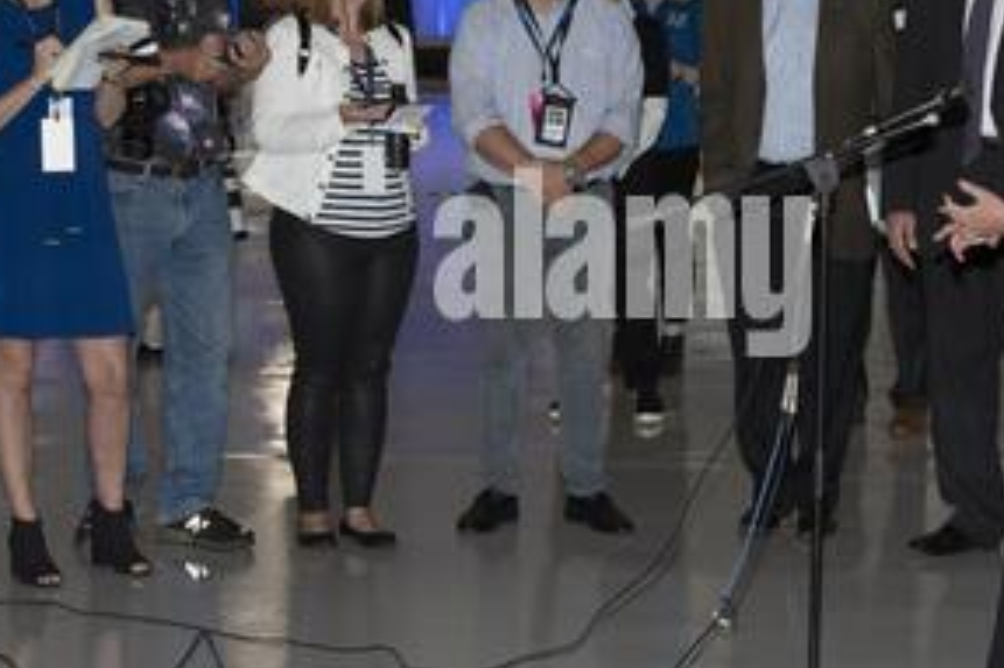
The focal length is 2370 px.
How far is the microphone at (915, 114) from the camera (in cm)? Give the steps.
Edge pixels: (869, 136), (963, 89)
Real size parallel to the image plane ≈ 17.9 cm
Size in pixels = √((963 - 869)² + (136 - 89)²) = 105 px
Depth = focal length × real size / size in pixels = 2370 × 17.9 / 105 = 404.0 cm
